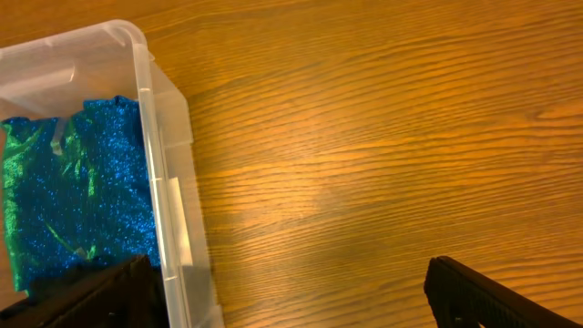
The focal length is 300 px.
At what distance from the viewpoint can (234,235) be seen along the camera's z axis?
0.366 m

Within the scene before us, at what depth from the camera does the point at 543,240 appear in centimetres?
33.5

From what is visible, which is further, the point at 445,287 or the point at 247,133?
the point at 247,133

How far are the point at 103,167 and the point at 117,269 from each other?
1.000ft

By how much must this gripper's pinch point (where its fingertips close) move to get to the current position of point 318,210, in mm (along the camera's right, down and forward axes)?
(36, 23, 267)

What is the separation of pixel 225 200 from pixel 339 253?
0.154 m

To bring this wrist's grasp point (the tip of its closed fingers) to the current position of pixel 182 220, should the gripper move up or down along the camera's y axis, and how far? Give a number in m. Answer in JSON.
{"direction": "down", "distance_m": 0.021}

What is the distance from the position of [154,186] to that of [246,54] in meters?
0.232

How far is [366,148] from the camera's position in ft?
1.203

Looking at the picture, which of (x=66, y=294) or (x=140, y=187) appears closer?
(x=66, y=294)

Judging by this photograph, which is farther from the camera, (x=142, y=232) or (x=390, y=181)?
(x=390, y=181)

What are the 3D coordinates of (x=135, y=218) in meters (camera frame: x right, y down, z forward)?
(-0.172, 0.062, 0.329)

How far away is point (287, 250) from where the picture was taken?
358 millimetres

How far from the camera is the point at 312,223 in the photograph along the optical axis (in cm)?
36.0

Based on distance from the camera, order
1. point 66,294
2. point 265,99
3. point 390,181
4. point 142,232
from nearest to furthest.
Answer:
point 66,294, point 142,232, point 390,181, point 265,99

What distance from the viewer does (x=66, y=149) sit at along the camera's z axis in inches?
13.35

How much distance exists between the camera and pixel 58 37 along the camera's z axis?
0.272m

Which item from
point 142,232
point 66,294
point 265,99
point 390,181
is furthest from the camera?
point 265,99

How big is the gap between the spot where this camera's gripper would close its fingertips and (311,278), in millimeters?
278

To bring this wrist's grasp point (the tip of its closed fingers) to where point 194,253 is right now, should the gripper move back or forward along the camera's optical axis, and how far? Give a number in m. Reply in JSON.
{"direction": "forward", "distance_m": 0.209}

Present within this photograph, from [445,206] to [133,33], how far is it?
0.379 metres

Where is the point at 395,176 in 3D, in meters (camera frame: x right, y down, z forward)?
(0.130, 0.017, 0.359)

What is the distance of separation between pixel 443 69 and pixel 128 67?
0.376m

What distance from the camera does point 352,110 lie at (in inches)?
14.76

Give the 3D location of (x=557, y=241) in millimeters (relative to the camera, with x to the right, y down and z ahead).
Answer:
(306, 90, 333)

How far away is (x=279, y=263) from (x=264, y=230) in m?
0.044

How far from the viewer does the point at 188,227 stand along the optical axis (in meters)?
0.299
